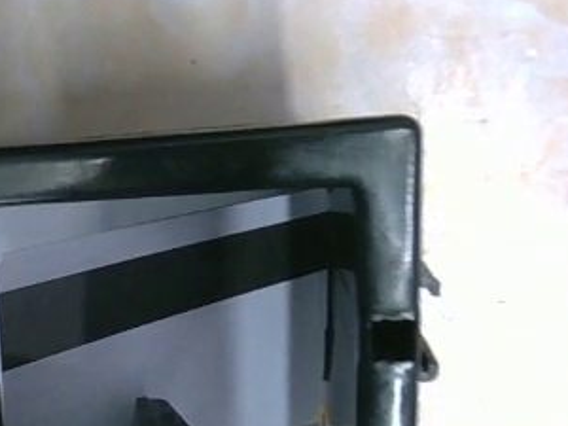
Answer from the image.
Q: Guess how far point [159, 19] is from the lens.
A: 204 mm
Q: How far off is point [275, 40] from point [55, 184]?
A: 88 mm
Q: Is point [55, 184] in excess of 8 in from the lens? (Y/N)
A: N
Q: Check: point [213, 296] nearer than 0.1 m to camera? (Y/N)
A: N
